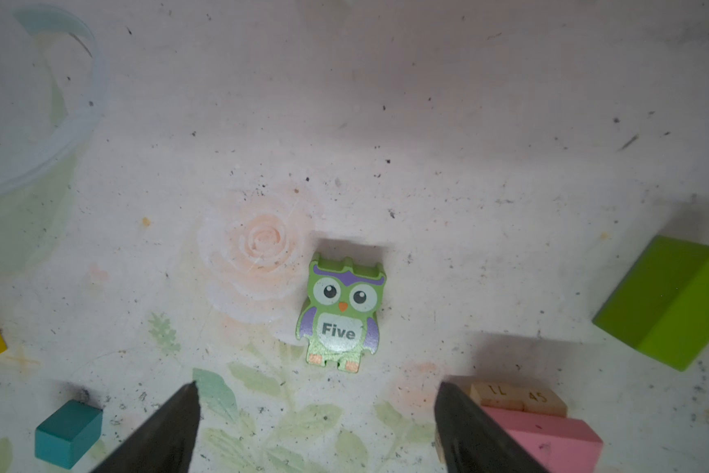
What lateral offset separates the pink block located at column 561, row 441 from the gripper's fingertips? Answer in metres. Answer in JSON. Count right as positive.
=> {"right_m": 0.136}
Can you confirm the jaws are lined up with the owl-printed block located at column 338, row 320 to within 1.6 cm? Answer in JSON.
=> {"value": false}
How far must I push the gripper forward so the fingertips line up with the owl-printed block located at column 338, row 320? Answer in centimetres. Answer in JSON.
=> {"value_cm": 7.6}
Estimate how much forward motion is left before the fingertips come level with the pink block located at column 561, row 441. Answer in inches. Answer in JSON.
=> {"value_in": 1.0}
